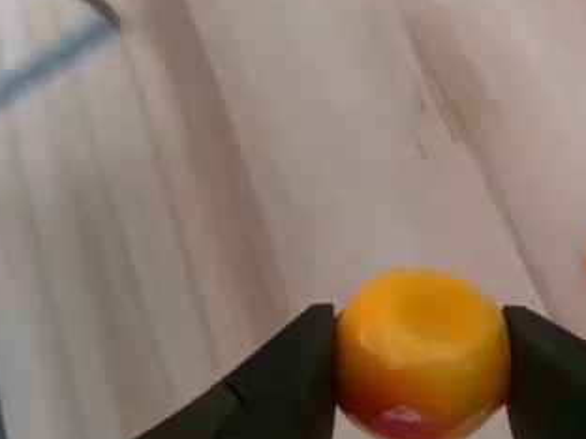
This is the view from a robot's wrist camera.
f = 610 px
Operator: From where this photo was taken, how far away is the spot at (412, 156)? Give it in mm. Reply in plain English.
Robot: Close to 298 millimeters.
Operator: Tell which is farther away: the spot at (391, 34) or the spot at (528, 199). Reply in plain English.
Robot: That would be the spot at (391, 34).
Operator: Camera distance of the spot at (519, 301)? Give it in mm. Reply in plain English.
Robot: The spot at (519, 301) sits about 262 millimeters away.
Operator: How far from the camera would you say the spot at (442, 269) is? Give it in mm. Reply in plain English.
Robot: The depth is 280 millimeters.
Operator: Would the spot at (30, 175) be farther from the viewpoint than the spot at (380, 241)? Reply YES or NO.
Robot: YES.
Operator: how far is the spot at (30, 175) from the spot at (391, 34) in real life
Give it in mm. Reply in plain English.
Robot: Roughly 244 millimeters in a straight line.
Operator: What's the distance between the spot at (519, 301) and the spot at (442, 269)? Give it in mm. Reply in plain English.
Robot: Just about 38 millimeters.
